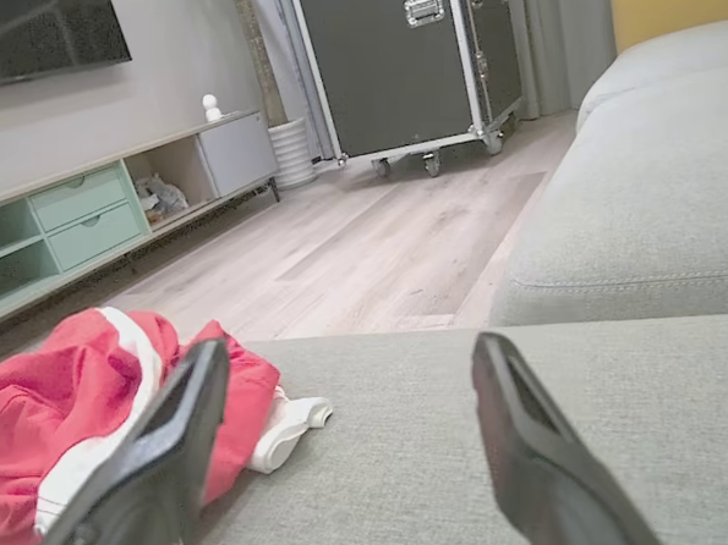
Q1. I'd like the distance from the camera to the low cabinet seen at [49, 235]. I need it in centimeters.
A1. 205.6 centimeters

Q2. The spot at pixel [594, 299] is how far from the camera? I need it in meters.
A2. 0.572 meters

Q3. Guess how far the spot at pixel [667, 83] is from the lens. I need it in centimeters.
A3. 128.3 centimeters

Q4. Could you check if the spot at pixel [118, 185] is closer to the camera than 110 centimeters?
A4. no

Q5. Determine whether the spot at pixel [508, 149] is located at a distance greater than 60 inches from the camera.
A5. yes

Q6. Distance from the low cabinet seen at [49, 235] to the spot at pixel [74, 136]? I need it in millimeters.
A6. 695 millimeters

